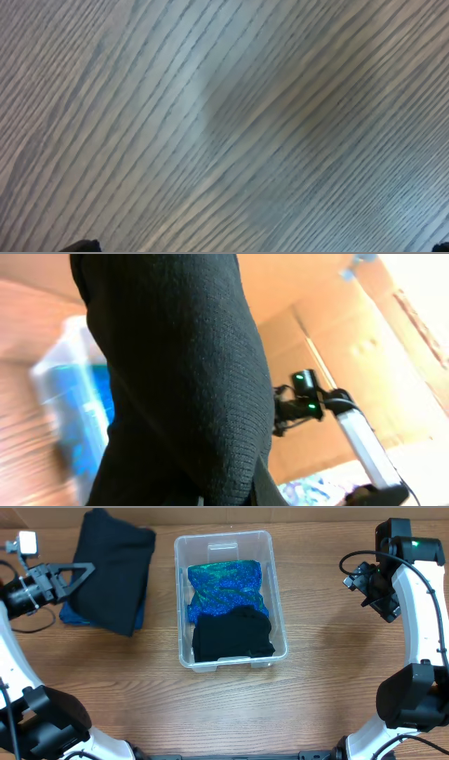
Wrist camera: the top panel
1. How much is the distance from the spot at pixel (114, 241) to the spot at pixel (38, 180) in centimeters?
7.6 centimeters
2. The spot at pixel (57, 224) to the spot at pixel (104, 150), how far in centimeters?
7.5 centimeters
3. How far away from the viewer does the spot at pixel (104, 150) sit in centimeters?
28.2 centimeters
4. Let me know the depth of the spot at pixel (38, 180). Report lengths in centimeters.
29.2 centimeters
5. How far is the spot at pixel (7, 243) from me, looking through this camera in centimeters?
30.6 centimeters
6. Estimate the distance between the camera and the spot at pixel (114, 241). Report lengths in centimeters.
29.6 centimeters
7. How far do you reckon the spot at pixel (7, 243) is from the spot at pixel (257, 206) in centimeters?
20.8 centimeters
